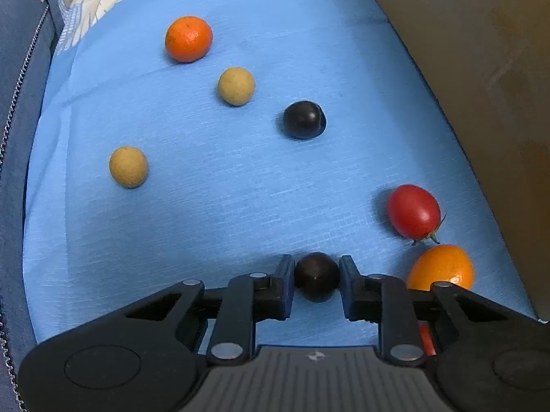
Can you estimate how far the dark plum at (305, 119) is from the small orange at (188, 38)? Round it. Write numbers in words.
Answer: twelve centimetres
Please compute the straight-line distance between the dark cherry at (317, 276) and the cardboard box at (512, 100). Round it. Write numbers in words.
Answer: fifteen centimetres
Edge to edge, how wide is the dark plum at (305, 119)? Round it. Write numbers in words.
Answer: three centimetres
